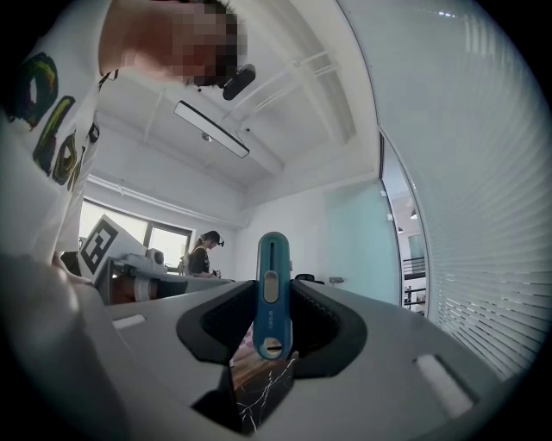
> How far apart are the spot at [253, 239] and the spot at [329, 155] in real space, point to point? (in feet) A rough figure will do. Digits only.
8
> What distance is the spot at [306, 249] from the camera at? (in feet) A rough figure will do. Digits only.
7
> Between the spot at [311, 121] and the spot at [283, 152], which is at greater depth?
spot at [283, 152]
